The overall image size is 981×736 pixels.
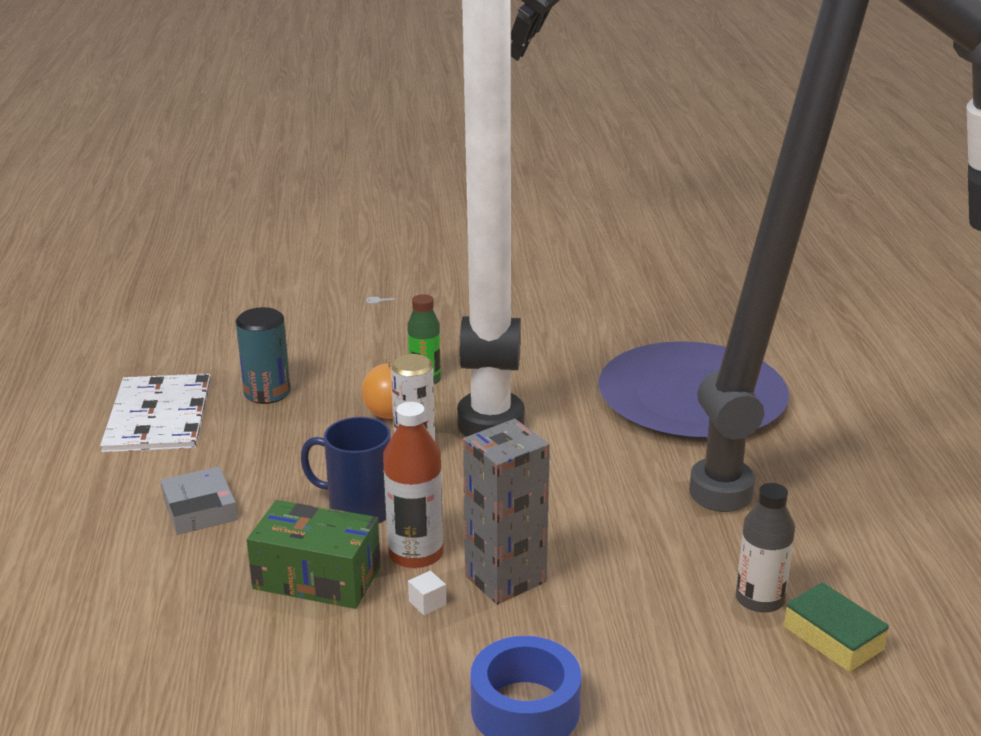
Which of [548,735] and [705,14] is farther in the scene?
[705,14]

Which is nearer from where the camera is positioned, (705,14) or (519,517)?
(519,517)

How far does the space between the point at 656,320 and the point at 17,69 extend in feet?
6.475

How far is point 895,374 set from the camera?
6.122ft

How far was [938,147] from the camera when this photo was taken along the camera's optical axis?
2.692 m

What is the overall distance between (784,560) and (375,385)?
0.609 metres

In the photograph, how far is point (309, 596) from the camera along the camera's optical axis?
1.427 metres

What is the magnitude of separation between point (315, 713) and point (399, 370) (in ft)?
1.566

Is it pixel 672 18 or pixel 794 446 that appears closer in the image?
pixel 794 446

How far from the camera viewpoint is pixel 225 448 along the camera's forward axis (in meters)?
1.699

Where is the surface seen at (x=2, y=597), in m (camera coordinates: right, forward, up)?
(-0.544, 1.436, -0.256)

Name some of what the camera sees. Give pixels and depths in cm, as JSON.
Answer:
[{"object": "plate", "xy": [673, 383], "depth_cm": 183.5}, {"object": "bottle", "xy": [766, 551], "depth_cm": 137.0}]

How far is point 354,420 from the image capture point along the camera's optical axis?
1.561m

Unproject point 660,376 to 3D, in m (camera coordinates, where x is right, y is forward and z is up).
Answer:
(0.244, 1.853, -0.012)

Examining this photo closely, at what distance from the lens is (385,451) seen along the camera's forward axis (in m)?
1.435

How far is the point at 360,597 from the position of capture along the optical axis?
1.427m

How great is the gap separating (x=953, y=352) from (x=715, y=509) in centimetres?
57.9

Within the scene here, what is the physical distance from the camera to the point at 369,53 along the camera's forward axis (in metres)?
3.312
